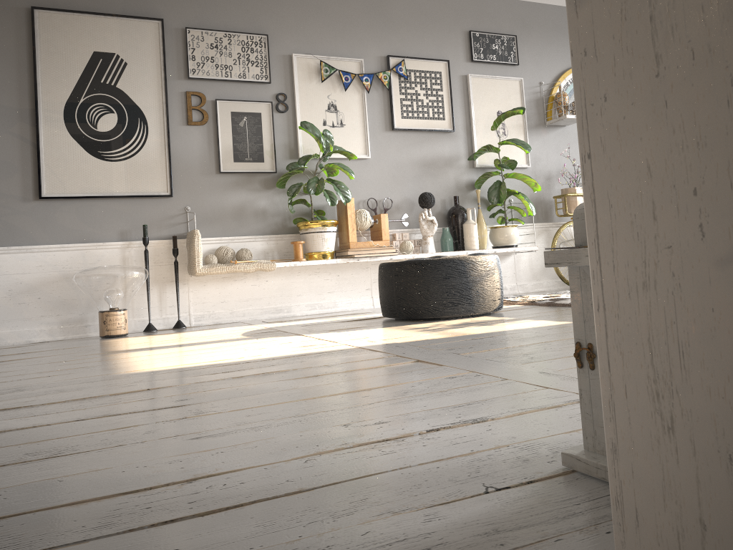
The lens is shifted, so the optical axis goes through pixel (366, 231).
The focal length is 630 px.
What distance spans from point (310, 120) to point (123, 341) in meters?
2.13

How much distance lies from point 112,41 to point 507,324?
3.17 m

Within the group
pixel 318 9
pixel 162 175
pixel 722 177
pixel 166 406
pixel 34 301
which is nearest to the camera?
pixel 722 177

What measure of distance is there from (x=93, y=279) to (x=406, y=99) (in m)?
2.75

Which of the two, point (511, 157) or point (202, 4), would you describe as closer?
point (202, 4)

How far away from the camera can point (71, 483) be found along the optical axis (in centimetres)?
103

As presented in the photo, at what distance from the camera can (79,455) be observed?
121 cm

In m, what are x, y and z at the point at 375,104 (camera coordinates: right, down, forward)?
(0.07, -1.01, 5.03)

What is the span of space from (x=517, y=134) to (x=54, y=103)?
12.0ft

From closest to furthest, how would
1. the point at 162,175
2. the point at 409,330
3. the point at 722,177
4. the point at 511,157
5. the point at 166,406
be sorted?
the point at 722,177 < the point at 166,406 < the point at 409,330 < the point at 162,175 < the point at 511,157

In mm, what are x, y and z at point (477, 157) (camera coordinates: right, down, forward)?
(944, -625, 5370)

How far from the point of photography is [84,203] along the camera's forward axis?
4.10 metres

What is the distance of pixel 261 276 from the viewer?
4.54 meters

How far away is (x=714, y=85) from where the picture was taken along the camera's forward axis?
0.46 m

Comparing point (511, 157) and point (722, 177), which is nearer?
point (722, 177)

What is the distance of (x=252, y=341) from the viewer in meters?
3.02

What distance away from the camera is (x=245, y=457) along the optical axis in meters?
1.11

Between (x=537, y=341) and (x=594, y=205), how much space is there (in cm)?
187

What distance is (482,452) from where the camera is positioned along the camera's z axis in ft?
3.41

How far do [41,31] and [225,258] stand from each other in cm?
187

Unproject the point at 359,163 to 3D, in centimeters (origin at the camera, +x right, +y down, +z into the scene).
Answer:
(-5, -53, 493)

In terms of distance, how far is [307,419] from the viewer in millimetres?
1367

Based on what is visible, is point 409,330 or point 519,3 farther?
point 519,3
